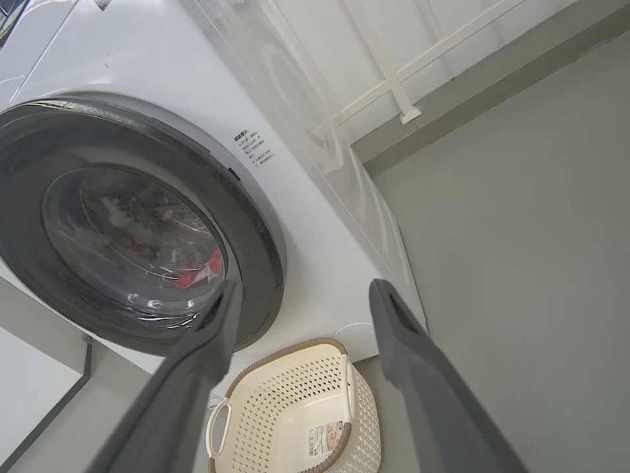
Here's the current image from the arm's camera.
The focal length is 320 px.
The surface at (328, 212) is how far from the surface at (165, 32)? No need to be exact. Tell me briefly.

The distance of the surface at (165, 32) from the surface at (328, 212) is about 28 cm.

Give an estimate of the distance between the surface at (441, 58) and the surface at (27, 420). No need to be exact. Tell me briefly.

The surface at (27, 420) lies at a distance from the surface at (441, 58) of about 267 cm.

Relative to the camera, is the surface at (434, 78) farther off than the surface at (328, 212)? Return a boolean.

true

